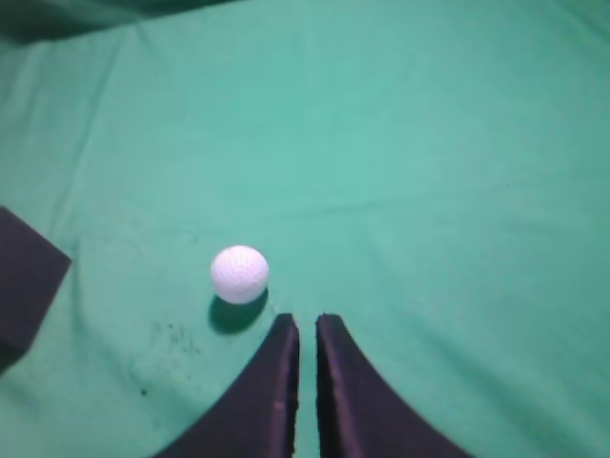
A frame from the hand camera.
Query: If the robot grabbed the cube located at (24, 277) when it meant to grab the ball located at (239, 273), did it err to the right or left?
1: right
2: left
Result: 2
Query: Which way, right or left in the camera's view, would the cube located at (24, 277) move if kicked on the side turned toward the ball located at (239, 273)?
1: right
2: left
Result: 2
